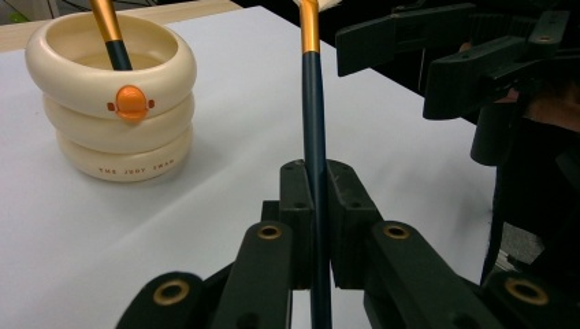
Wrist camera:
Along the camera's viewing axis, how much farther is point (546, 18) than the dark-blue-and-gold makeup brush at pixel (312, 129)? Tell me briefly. by 1.8 inches
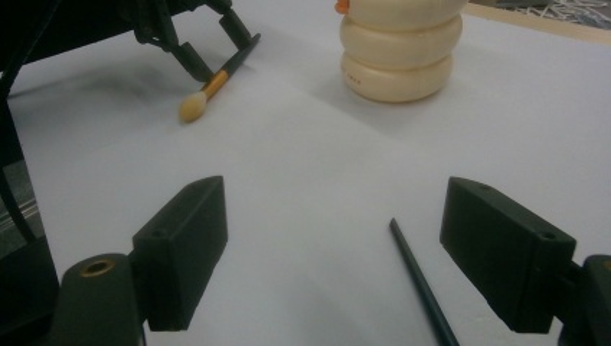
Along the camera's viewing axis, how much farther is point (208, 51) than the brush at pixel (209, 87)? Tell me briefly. by 3.1 inches
